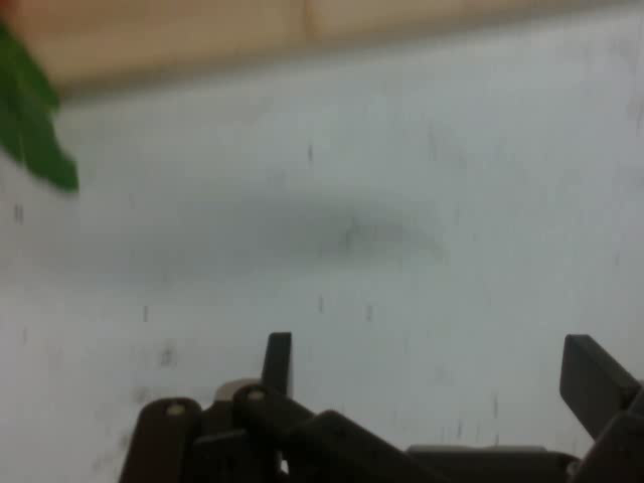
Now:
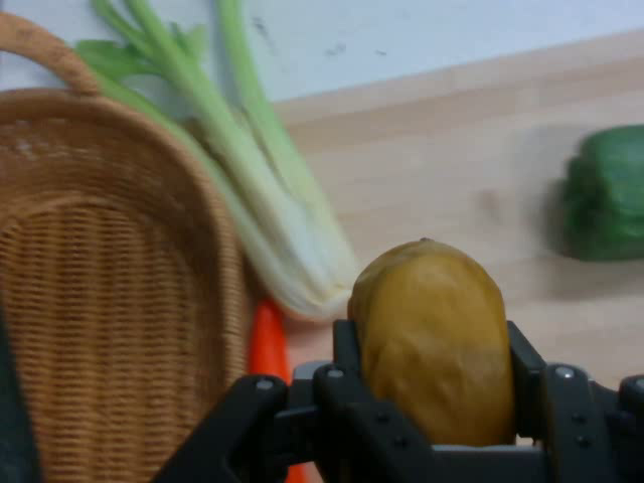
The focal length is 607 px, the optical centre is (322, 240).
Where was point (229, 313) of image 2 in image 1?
out of view
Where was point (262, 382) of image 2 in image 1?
on the gripper
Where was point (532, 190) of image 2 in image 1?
out of view
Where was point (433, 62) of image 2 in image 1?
out of view
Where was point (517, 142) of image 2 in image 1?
out of view
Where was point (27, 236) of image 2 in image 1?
out of view
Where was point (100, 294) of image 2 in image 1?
out of view
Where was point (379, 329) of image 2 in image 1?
out of view
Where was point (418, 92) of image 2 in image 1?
out of view
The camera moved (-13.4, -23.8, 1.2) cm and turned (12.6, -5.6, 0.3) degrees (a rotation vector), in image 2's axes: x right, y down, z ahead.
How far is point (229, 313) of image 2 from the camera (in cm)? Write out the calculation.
In image 1: out of view, so can't triangulate
Depth ≈ 32.3 cm
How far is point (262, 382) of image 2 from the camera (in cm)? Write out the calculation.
In image 1: it moves with the camera, so can't triangulate
Depth ≈ 13.1 cm
